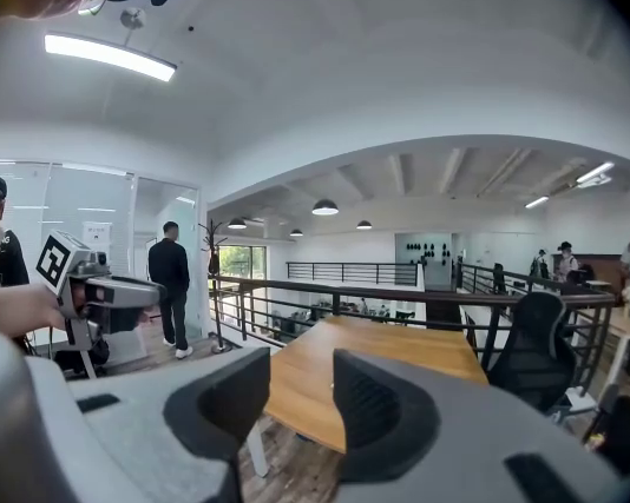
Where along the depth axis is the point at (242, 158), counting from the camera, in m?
Maybe 2.222 m.
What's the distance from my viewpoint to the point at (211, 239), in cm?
Estimated at 207.5 cm.
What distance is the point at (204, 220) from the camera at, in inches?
Looks like 96.4 in.
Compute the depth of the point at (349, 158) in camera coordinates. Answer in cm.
I'd say 157.4 cm.
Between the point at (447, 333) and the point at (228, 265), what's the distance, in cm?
Estimated: 642.2 cm.
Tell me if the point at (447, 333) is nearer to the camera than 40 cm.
No.
